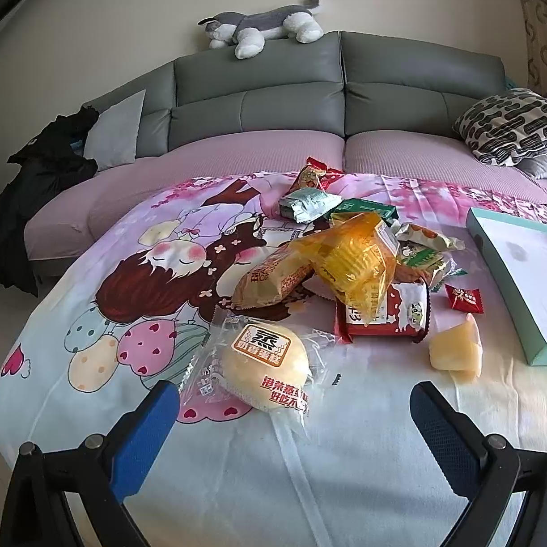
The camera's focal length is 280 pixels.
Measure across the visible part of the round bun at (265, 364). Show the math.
Physical span ≈ 5.2 cm
Endpoints: (238, 396), (294, 333)
Span in pixels = √((294 - 238)² + (396 - 333)²) = 84 px
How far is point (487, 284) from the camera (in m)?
0.24
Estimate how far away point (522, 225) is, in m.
0.28
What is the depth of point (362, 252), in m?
0.16
